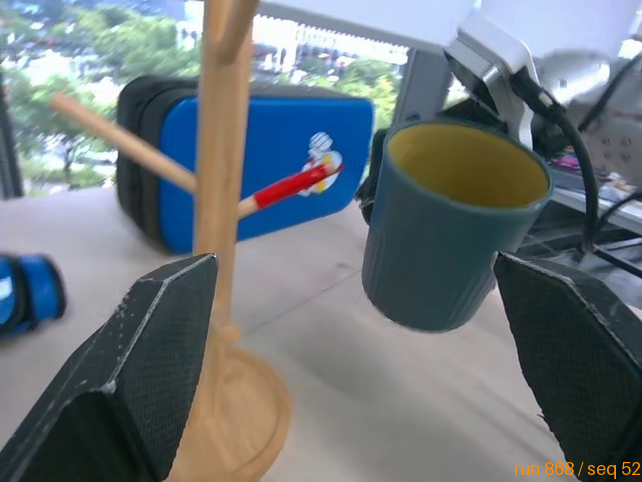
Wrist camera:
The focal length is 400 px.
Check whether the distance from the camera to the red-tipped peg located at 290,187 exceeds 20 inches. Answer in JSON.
{"value": false}
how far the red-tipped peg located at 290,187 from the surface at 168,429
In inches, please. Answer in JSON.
{"value_in": 6.2}
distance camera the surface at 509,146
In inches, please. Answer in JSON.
{"value_in": 8.2}
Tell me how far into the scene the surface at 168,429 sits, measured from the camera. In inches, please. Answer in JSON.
{"value_in": 2.7}
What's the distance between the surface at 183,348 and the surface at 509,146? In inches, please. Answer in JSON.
{"value_in": 7.7}
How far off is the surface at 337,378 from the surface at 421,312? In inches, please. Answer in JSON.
{"value_in": 6.2}
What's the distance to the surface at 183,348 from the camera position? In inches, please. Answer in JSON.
{"value_in": 3.0}
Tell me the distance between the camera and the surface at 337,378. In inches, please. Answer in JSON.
{"value_in": 13.7}
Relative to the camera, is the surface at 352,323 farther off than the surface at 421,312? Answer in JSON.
{"value": true}
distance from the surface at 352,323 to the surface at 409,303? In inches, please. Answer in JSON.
{"value_in": 8.1}
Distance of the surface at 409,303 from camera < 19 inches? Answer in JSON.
{"value": true}
